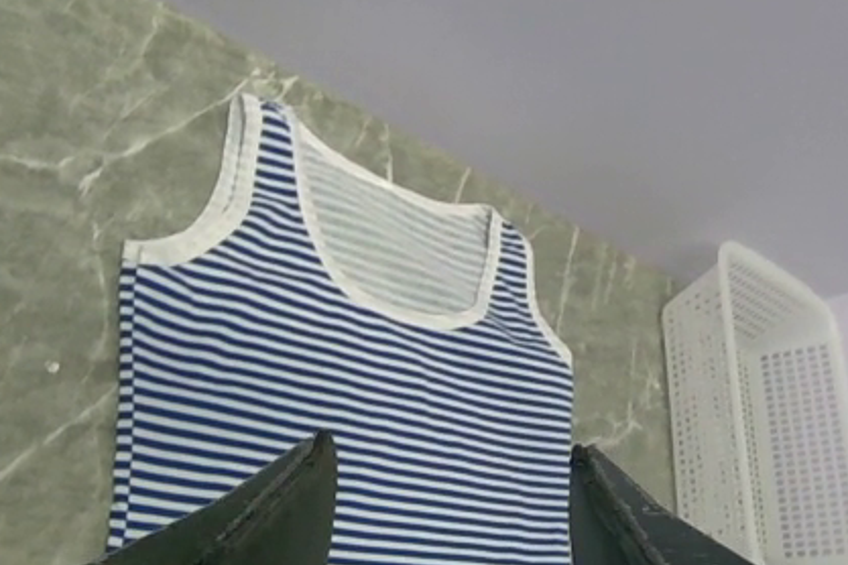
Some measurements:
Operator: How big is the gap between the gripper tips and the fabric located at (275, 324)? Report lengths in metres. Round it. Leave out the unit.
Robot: 0.42
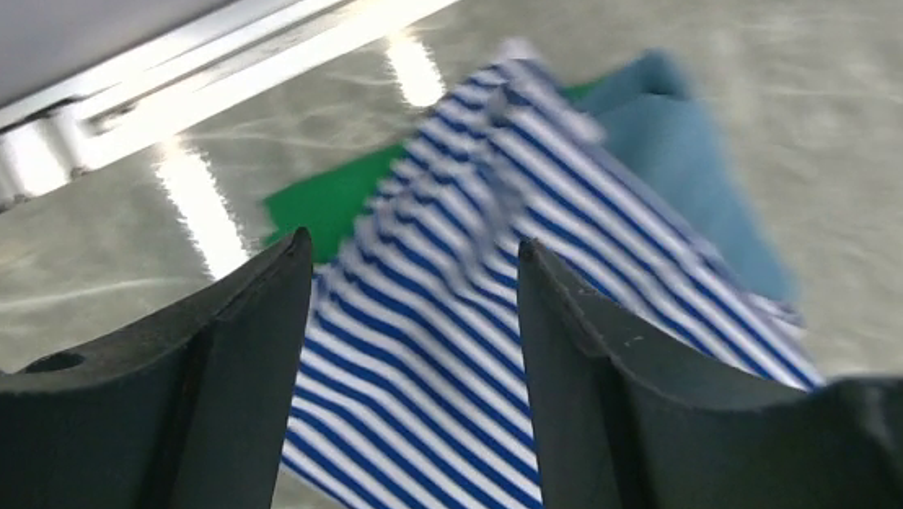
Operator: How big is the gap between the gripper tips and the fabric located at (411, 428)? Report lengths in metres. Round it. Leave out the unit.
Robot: 0.14
